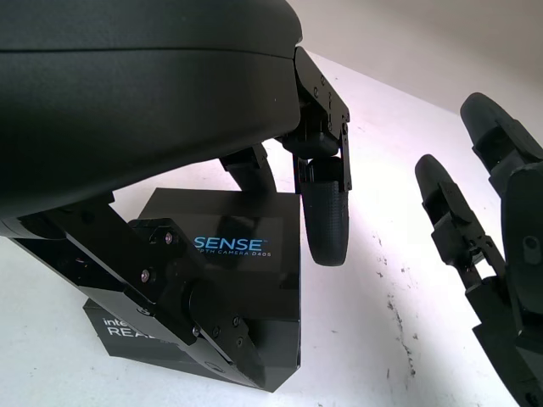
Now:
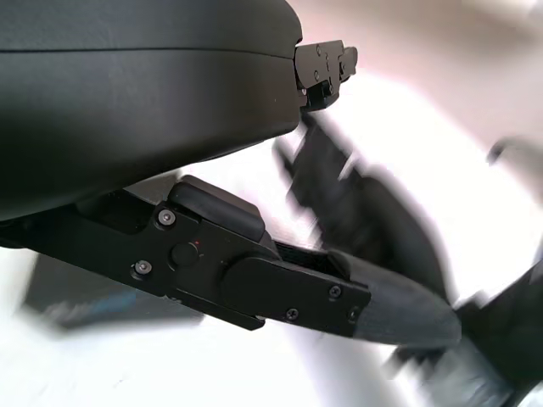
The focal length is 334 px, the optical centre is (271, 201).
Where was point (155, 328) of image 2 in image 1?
[211, 379]
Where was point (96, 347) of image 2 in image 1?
[141, 385]
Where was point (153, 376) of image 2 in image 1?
out of view
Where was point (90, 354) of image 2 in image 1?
[132, 393]
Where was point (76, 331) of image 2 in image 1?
[124, 358]
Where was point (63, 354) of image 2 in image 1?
[103, 384]
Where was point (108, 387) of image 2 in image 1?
out of view
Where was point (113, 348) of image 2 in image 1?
[159, 392]
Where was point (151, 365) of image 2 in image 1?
out of view
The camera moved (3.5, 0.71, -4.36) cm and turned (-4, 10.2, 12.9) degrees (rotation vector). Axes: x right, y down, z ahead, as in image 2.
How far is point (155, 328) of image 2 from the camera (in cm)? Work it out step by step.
In image 1: (211, 379)
Lens distortion: small
Without the rotation = (211, 379) rotated by (4, -10.2, -12.9) degrees = (191, 372)
Parallax in y = 372 - 328 = 44 px
Pixels from centre = 372 - 201 = 171 px
Depth = (focal length · move down - pixels from centre · move ahead) / parallax = (334 · 0.71 - 171 · (-4.36)) / 44 = (237.14 - (-745.56)) / 44 = 982.7 / 44 = 22.3 cm
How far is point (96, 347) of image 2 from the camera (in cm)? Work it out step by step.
In image 1: (141, 385)
Lens distortion: small
Without the rotation = (141, 385) rotated by (4, -10.2, -12.9) degrees = (120, 400)
Parallax in y = 400 - 347 = 53 px
Pixels from centre = 400 - 201 = 199 px
Depth = (focal length · move down - pixels from centre · move ahead) / parallax = (334 · 0.71 - 199 · (-4.36)) / 53 = (237.14 - (-867.64)) / 53 = 1104.78 / 53 = 20.8 cm
